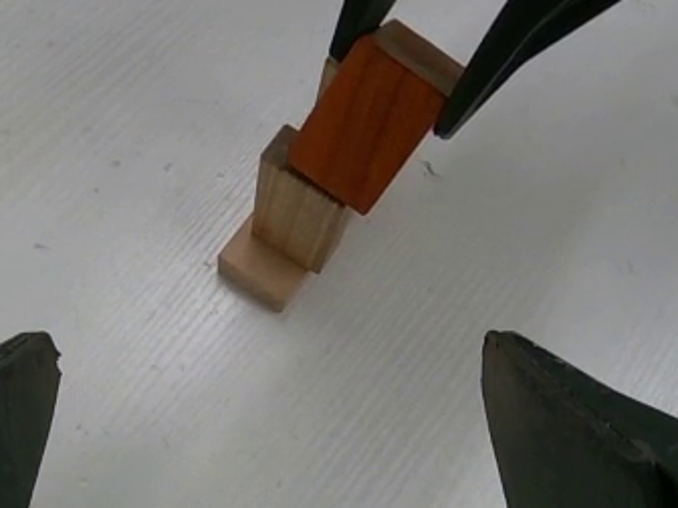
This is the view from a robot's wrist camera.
> Which sits further from the lens, the orange block at (376, 109) or the small tan block at (251, 263)? Reply in plain English.
Comparing how far the small tan block at (251, 263) and the orange block at (376, 109) are from the camera, the farther is the small tan block.
> Jaw opening for the orange block at (376, 109)? Reply in plain English.
To grasp the orange block at (376, 109), the gripper must open about 3 cm.
> Need to know how long the orange block at (376, 109) is before moving on. Reply in plain English.
The longest side of the orange block at (376, 109) is approximately 4 cm.
